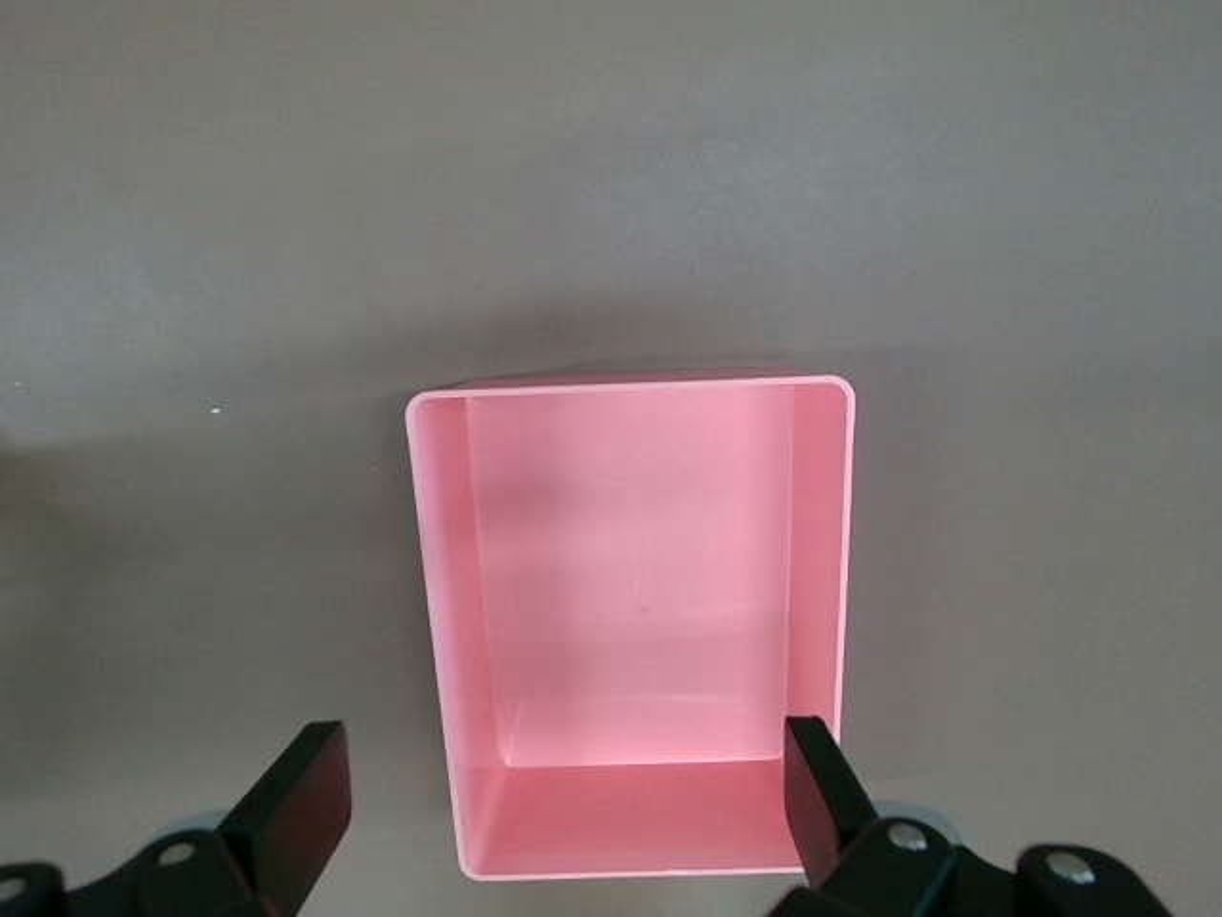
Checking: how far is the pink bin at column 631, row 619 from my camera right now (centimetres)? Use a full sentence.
The pink bin at column 631, row 619 lies at roughly 53.5 centimetres from the camera.

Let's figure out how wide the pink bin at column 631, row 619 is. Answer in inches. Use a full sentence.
The span of the pink bin at column 631, row 619 from edge to edge is 9.5 inches.

